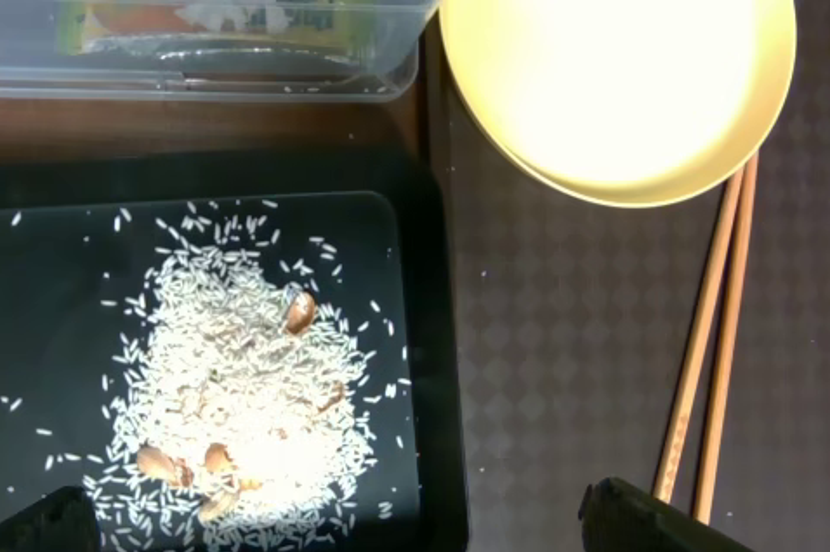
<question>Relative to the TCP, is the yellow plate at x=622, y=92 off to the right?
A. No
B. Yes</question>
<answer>B. Yes</answer>
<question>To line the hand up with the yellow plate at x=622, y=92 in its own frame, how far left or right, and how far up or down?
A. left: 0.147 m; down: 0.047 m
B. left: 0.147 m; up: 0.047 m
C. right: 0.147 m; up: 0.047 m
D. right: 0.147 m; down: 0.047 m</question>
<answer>C. right: 0.147 m; up: 0.047 m</answer>
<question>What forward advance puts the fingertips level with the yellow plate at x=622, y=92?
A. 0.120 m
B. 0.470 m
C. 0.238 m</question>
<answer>C. 0.238 m</answer>
